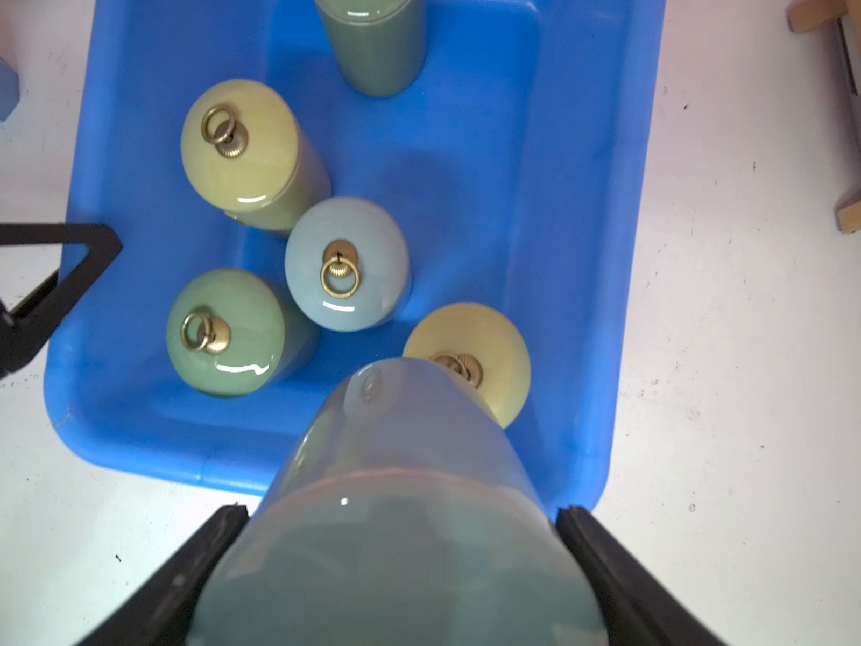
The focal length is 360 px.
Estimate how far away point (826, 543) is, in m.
0.293
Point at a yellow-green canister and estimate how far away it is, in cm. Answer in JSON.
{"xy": [239, 146], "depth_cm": 23.1}
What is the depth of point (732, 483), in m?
0.297
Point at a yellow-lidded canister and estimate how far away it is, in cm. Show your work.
Pixel: (492, 346)
Edge pixels: (427, 316), (529, 390)
Apparent size = sqrt((529 - 427)^2 + (390 - 316)^2) = 126 px
Real size: about 7.6 cm
Depth = focal length * real size / apparent size = 360 * 7.6 / 126 = 21.7 cm
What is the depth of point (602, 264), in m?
0.185
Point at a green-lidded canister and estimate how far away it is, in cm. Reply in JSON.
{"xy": [225, 332], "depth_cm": 23.0}
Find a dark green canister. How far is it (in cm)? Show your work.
Pixel: (373, 51)
Edge pixels: (332, 48), (425, 48)
Apparent size = 425 - 332 = 93 px
Real size: about 7.3 cm
Depth = focal length * real size / apparent size = 360 * 7.3 / 93 = 28.3 cm
